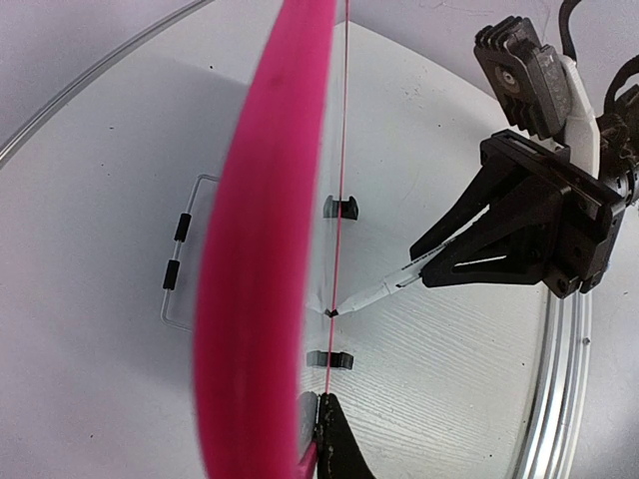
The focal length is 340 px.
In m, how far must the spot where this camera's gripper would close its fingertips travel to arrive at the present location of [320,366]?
0.204

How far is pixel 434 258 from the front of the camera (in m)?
0.162

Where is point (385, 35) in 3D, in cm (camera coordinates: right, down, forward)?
(14.9, -39.6, 58.9)

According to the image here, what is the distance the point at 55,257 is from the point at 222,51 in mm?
370

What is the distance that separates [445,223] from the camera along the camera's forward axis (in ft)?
0.561

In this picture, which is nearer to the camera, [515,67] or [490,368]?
[515,67]

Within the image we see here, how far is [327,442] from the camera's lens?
0.065 metres

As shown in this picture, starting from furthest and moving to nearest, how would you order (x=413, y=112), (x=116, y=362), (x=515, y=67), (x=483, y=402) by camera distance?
(x=413, y=112) → (x=483, y=402) → (x=116, y=362) → (x=515, y=67)

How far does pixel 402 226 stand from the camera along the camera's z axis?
1.229 feet

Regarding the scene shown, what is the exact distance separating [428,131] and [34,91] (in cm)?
57.0

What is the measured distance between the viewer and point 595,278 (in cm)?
14.5

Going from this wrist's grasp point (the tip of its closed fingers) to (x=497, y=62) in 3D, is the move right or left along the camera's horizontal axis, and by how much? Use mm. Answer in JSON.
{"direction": "right", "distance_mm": 80}

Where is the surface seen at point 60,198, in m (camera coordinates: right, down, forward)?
(-0.272, -0.039, 0.298)

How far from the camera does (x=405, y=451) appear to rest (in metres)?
0.264

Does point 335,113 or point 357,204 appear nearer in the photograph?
point 357,204

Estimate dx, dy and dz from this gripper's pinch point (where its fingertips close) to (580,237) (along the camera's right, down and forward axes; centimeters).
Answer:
(14.0, -5.0, 4.5)

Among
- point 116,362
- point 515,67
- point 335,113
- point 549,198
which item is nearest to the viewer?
point 515,67

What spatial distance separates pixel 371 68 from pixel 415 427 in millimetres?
510

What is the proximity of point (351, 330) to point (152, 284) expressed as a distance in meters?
0.190

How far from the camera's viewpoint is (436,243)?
0.173m

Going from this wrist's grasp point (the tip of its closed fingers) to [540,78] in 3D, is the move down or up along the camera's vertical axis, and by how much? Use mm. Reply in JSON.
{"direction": "up", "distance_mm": 116}

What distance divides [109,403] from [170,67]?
425 millimetres

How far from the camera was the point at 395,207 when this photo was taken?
38.4cm

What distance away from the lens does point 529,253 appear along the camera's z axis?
165mm

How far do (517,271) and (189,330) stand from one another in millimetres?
256

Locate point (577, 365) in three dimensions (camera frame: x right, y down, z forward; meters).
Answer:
(0.353, 0.175, 0.330)

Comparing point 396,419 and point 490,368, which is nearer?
point 396,419
